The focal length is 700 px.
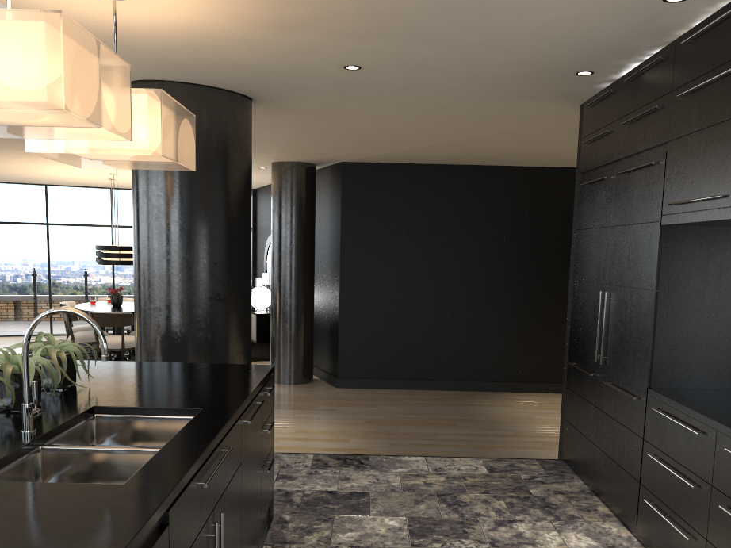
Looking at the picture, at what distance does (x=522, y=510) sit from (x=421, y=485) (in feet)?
2.23

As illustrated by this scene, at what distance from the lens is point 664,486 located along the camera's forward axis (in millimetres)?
3245

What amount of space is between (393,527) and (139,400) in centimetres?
160

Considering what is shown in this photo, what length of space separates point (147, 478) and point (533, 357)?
7.25m

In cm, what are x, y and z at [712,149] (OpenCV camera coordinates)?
(146, -52, 302)

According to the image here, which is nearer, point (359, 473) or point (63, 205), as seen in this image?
point (359, 473)

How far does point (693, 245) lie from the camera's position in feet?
11.5

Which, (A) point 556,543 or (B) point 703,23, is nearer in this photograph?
(B) point 703,23

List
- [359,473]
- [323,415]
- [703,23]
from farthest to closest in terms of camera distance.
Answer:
[323,415] → [359,473] → [703,23]

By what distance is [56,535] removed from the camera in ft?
4.75

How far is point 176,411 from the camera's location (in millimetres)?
2669

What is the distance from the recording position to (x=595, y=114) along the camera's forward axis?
15.2ft

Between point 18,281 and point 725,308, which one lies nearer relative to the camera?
point 725,308

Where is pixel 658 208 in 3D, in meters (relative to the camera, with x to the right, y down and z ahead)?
(1.46, -0.32, 3.54)

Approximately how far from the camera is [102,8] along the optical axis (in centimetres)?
327

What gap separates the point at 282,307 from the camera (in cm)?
869

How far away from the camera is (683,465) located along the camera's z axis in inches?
121

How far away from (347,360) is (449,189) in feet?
7.87

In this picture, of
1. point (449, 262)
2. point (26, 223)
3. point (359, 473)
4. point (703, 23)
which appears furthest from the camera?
point (26, 223)

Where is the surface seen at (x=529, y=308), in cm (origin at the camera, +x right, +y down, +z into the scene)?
(200, 43, 854)

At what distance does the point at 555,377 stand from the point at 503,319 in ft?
3.18

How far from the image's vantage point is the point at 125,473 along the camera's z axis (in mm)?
2216

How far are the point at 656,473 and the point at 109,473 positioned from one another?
255 centimetres
